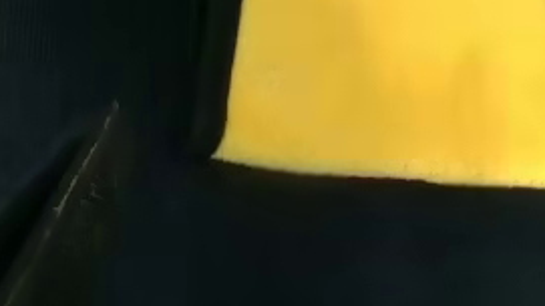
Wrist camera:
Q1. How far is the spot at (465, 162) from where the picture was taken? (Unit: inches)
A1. Roughly 7.7 in.

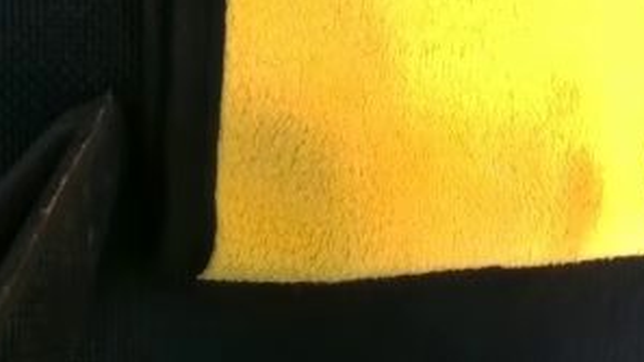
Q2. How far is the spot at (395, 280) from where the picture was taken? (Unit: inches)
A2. Roughly 6.0 in.

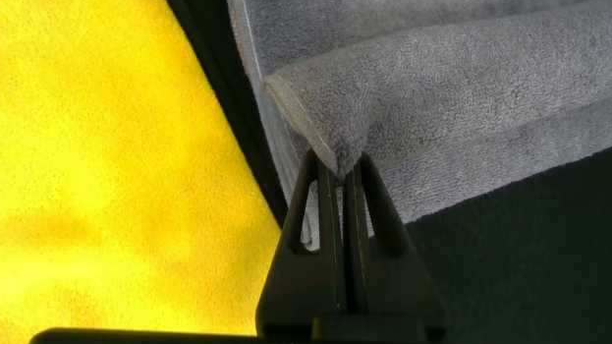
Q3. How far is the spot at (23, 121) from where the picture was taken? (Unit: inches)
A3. Roughly 4.8 in.

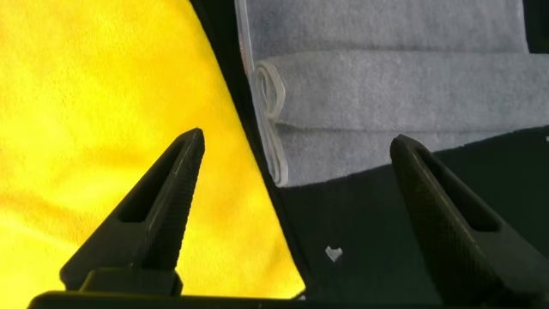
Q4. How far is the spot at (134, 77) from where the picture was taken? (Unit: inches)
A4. Roughly 7.4 in.

